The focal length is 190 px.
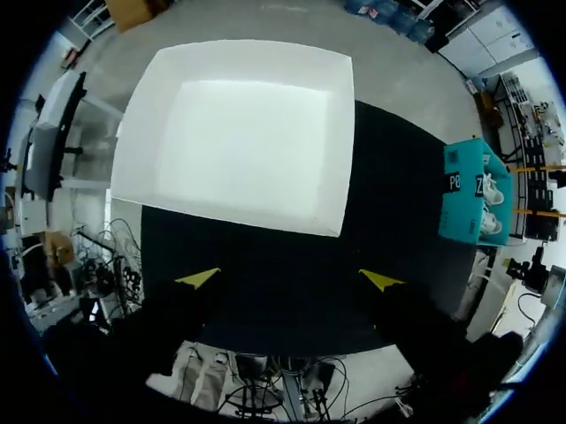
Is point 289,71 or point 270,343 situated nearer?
point 289,71

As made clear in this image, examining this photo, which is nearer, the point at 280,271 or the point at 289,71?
the point at 289,71

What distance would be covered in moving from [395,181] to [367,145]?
115 mm

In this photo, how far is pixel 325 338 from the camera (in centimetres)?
40.7

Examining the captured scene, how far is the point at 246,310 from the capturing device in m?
0.382

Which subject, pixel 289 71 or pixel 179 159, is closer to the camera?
pixel 289 71

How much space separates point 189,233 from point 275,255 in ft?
0.631

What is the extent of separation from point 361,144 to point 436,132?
1630 mm

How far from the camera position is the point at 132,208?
1028 mm

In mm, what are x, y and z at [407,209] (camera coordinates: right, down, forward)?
(309, 6, 409)

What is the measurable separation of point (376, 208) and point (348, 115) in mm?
243

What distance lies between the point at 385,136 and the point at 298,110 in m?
0.223

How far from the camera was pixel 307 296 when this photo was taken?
39.3 centimetres

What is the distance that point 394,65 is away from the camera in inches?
46.34

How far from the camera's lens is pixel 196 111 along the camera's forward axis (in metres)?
0.341

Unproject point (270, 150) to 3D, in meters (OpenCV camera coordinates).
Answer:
(-0.035, -0.115, 0.364)

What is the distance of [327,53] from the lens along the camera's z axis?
228 mm

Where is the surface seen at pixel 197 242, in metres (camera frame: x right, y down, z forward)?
(-0.193, 0.075, 0.364)

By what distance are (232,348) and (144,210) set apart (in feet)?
1.390

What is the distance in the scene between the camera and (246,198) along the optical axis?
0.365 meters

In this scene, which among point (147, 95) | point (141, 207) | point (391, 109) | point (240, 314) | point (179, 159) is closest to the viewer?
point (147, 95)

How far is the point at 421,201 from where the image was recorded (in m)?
0.413

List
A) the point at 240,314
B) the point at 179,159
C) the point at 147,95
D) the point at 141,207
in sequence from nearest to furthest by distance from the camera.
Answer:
the point at 147,95
the point at 179,159
the point at 240,314
the point at 141,207
